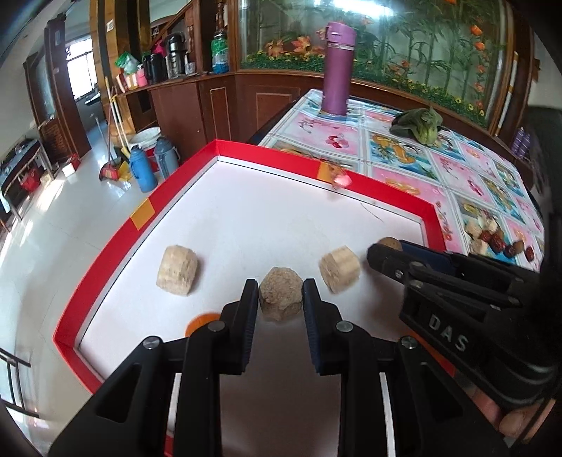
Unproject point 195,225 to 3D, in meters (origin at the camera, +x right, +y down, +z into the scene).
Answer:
(-0.072, -0.005, 0.177)

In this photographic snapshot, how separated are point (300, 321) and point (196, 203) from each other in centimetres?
14.2

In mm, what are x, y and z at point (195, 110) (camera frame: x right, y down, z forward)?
(-525, -765, 1142)

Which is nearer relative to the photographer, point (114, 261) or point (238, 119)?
point (114, 261)

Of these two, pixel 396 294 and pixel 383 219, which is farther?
pixel 383 219

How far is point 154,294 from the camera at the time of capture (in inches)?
5.30

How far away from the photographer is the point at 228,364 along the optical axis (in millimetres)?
62

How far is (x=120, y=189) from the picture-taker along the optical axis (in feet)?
4.70

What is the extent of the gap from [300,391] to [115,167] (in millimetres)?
2188

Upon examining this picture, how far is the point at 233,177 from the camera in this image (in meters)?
0.22

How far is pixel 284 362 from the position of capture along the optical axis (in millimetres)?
113

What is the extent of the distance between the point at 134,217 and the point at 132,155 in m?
1.43

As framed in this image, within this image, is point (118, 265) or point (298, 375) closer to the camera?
point (298, 375)

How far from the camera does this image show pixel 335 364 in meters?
0.06

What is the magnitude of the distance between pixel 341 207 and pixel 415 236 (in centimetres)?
8.4

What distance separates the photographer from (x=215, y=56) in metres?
0.94

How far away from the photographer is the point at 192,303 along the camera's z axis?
134 millimetres
